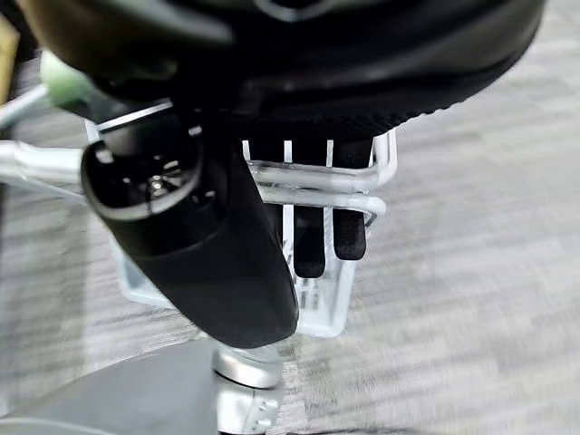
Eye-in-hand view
Is the point at (464, 333) or is the point at (275, 333) the farther one from the camera?
A. the point at (464, 333)
B. the point at (275, 333)
A
How far is the point at (536, 403) from me, looking through this camera?
A. 51 centimetres
B. 28 centimetres
A
how far the point at (536, 403) from the point at (464, 333)
A. 17 centimetres
B. 26 centimetres
A
How far from the camera would you say the point at (345, 399) is?
A. 34 centimetres
B. 21 centimetres
C. 13 centimetres
D. 54 centimetres
D
